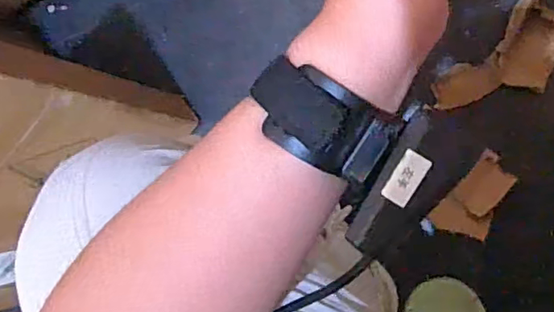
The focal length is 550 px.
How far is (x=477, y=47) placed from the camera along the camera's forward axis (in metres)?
0.67

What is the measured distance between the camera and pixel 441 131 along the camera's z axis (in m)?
0.70

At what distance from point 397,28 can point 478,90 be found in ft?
1.68

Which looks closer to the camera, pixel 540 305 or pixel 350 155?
pixel 350 155

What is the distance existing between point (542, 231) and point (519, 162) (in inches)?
3.68

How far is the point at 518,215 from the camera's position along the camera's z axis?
685mm

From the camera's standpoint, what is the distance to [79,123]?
63.5 cm

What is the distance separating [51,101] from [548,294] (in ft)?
2.04

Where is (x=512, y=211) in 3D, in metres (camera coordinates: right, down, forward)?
(0.308, 0.074, 0.688)

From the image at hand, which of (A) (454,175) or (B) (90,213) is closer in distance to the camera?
(B) (90,213)

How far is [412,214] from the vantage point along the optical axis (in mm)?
709

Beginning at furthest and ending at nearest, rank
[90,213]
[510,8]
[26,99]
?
[510,8], [26,99], [90,213]

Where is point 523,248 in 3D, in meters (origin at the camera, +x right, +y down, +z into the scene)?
(0.320, 0.121, 0.682)

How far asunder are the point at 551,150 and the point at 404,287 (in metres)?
0.26

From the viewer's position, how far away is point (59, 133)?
63.3 centimetres

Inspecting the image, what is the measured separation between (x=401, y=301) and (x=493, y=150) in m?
0.23

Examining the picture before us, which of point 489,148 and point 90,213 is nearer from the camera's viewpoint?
point 90,213

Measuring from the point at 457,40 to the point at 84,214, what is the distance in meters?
0.52

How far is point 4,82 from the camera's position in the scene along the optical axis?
1.812 ft

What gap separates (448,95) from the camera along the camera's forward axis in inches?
27.10

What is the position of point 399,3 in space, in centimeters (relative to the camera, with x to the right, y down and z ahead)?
(4.9, -6.1, 21.5)

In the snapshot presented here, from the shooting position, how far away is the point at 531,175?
0.68 metres

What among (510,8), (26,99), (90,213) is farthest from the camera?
(510,8)
